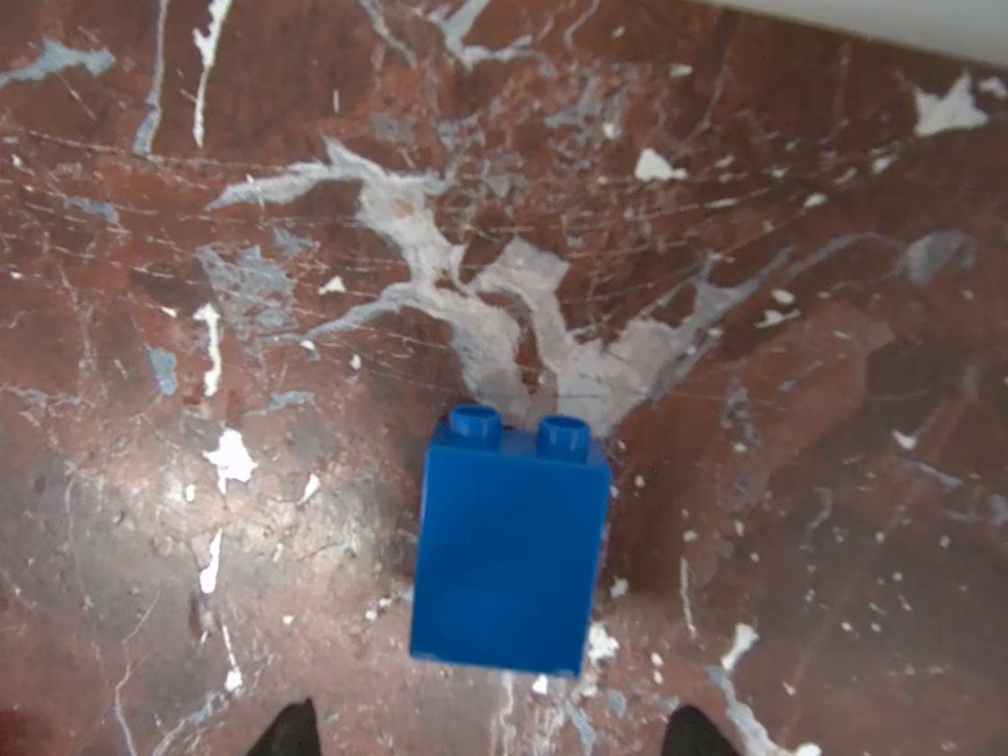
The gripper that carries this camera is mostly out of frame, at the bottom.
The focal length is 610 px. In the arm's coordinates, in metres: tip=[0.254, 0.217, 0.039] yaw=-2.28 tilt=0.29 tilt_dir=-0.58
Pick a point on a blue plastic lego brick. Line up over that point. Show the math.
Blue plastic lego brick: at (507, 553)
Spot straight below the gripper: (494, 666)
Offset right in the image: about 0.002 m
Offset up in the image: about 0.021 m
Image right, in the arm's axes = (cos(yaw), sin(yaw)) = (cos(-2.28), sin(-2.28)) = (-0.651, -0.759)
Image up, in the arm's axes = (-sin(yaw), cos(yaw)) = (0.759, -0.651)
Move = offset right * image right + offset up * image up = 0.002 * (-0.651, -0.759) + 0.021 * (0.759, -0.651) = (0.015, -0.015) m
Goal = tip + move = (0.254, 0.217) + (0.015, -0.015) = (0.269, 0.202) m
Distance to move = sqrt(0.015^2 + (-0.015)^2) = 0.021 m
Lined up before moving (within 0.02 m)? 0.021 >= 0.02, so no
